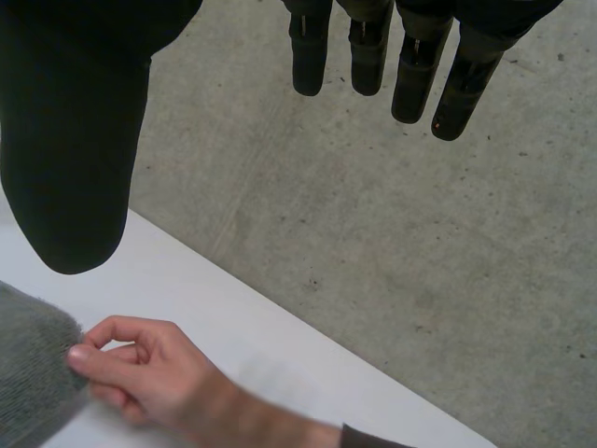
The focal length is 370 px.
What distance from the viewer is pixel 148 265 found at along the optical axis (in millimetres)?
646

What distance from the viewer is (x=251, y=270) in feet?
2.392

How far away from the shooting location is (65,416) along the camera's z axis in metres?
0.355

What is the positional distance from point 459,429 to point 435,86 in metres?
0.584

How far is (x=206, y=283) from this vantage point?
2.213ft

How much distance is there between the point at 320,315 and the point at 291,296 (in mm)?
66

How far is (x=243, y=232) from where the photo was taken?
72.6 cm

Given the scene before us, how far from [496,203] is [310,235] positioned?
1.054 ft

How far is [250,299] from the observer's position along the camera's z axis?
69.1cm

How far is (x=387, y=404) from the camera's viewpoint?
0.599 meters

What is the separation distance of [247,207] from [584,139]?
0.569m

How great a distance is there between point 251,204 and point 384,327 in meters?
0.338

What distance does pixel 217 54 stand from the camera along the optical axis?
27.88 inches

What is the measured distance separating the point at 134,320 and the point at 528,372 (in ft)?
2.060

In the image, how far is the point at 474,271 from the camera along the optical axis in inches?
24.36

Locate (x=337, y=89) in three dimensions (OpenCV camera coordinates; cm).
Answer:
(7.5, -23.5, 65.4)

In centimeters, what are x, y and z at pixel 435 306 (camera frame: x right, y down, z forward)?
(24.5, 15.0, 64.1)

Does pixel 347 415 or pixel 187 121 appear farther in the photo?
pixel 187 121

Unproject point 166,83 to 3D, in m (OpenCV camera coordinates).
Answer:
(-0.261, -0.279, 0.743)

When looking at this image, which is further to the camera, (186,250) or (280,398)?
(186,250)
